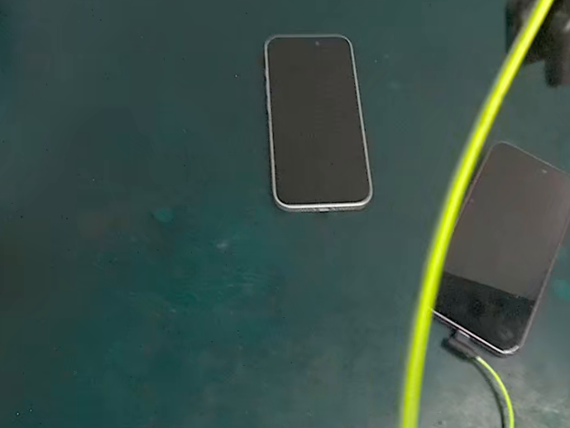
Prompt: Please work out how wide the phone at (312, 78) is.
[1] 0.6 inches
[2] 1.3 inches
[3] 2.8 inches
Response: 3

